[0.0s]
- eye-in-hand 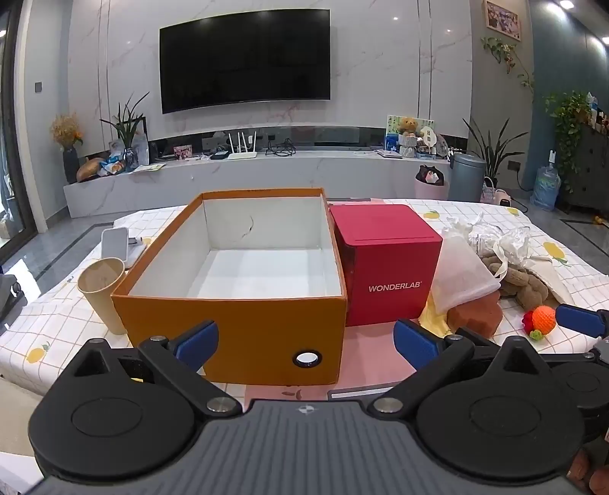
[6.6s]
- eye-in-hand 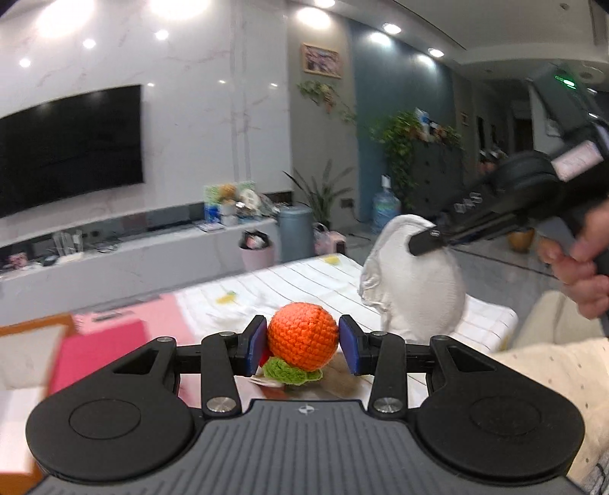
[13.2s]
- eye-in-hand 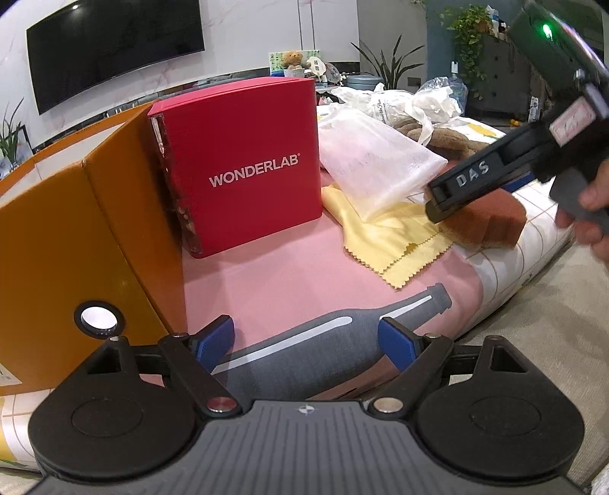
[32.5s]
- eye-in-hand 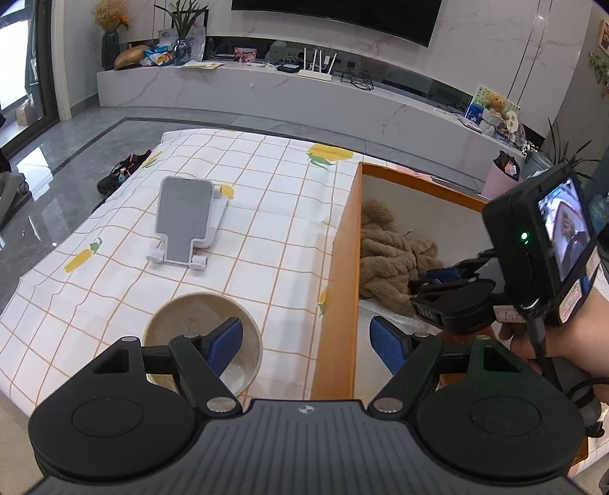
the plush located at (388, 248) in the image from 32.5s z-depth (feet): 1
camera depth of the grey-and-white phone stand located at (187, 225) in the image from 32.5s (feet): 1
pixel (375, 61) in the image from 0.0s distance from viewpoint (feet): 5
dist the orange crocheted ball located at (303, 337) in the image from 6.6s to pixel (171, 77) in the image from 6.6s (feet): 7
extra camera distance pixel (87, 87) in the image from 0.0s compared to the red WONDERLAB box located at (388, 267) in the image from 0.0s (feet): 4
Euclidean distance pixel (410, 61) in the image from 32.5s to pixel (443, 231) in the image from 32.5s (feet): 5
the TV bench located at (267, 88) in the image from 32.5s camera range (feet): 5
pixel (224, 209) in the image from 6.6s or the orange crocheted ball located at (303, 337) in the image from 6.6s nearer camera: orange crocheted ball located at (303, 337) in the image from 6.6s
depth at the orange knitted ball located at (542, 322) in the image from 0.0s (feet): 1
